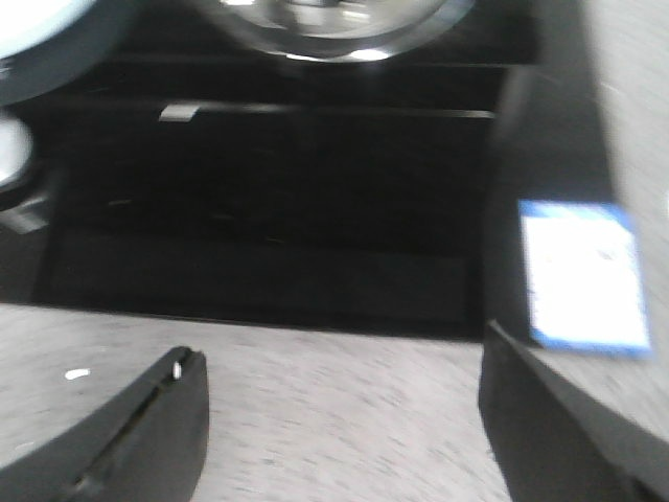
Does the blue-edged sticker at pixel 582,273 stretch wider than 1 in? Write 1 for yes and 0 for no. 1
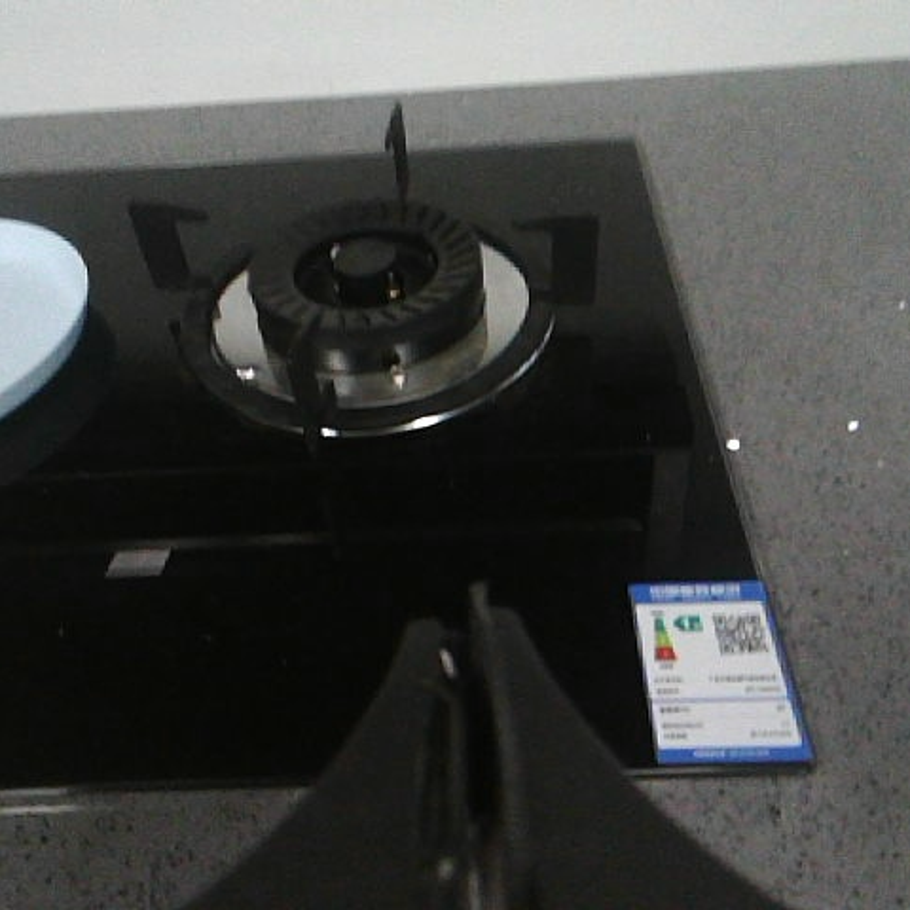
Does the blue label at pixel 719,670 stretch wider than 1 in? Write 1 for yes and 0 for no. 1
